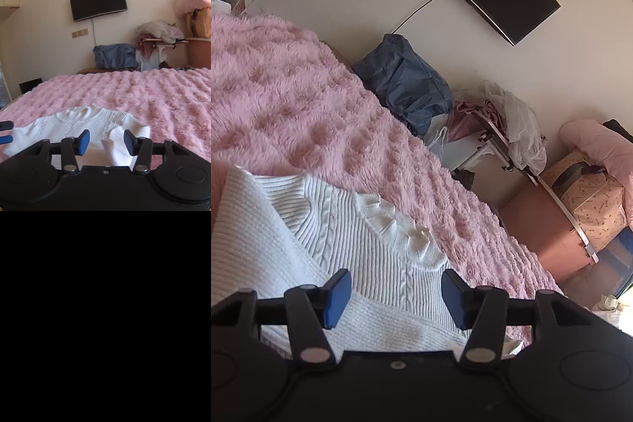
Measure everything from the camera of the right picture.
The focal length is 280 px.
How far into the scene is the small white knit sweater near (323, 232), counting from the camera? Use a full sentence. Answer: The small white knit sweater near (323, 232) lies at roughly 10.3 inches from the camera.
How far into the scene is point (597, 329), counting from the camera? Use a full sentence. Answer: Point (597, 329) lies at roughly 2.6 inches from the camera.
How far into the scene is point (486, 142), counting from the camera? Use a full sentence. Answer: Point (486, 142) lies at roughly 59.7 inches from the camera.
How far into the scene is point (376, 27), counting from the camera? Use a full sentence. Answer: Point (376, 27) lies at roughly 52.7 inches from the camera.
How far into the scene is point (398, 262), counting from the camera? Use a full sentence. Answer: Point (398, 262) lies at roughly 13.0 inches from the camera.
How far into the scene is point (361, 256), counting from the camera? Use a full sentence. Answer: Point (361, 256) lies at roughly 11.3 inches from the camera.
